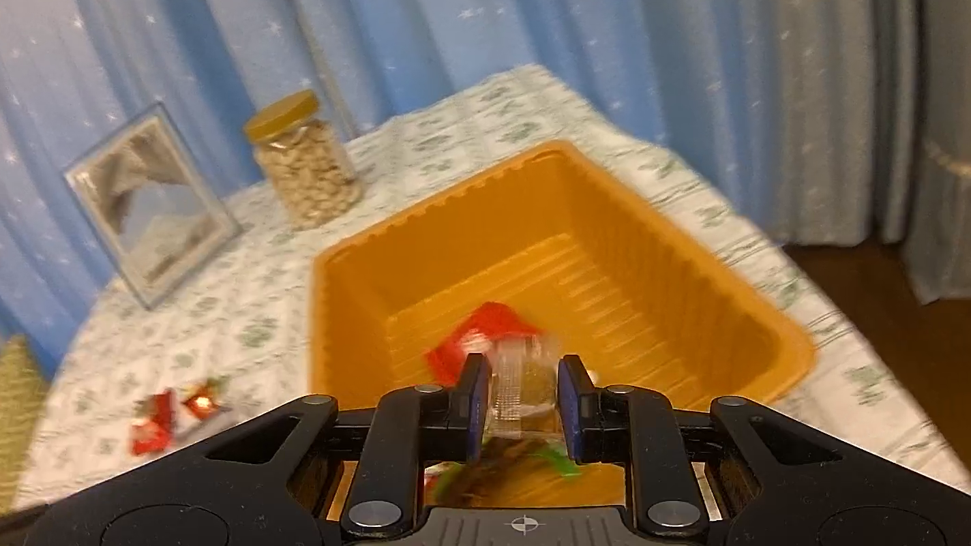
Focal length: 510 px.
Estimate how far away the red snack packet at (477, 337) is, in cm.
32.0
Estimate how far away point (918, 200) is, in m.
0.986
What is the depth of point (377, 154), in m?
0.671
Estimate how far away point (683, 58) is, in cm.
86.7
